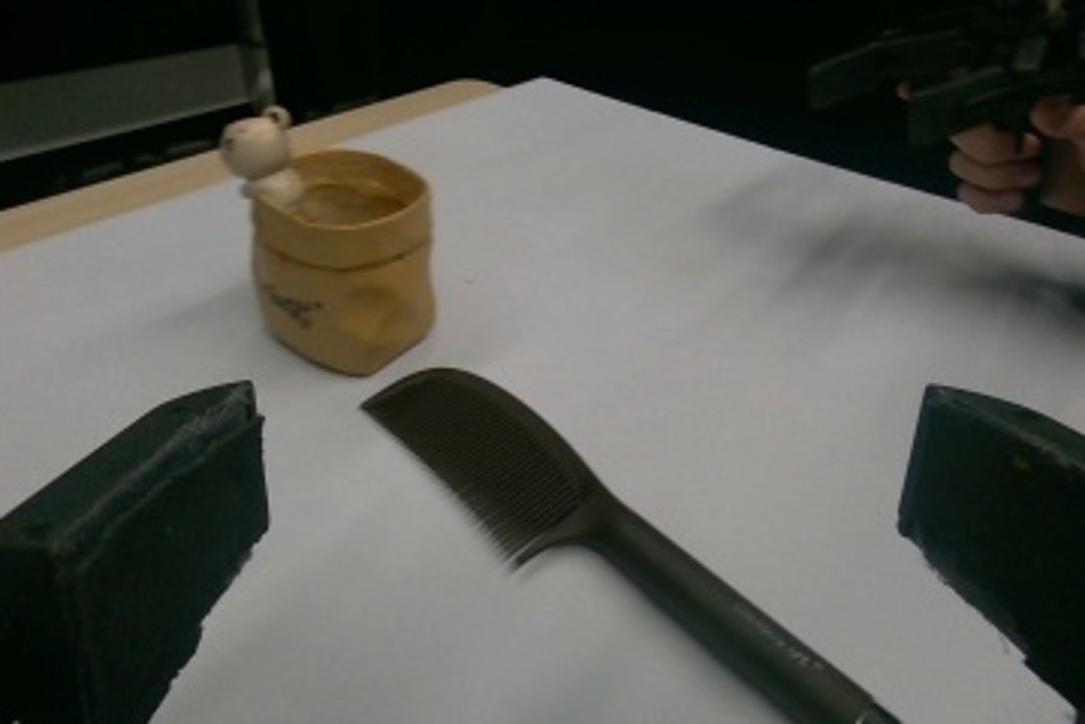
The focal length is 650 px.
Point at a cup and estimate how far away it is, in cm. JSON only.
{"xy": [345, 239], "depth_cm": 25.1}
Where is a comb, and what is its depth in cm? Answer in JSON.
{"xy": [489, 447], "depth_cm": 26.3}
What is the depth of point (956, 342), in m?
0.354
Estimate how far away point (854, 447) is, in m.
0.285
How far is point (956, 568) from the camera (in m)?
0.079
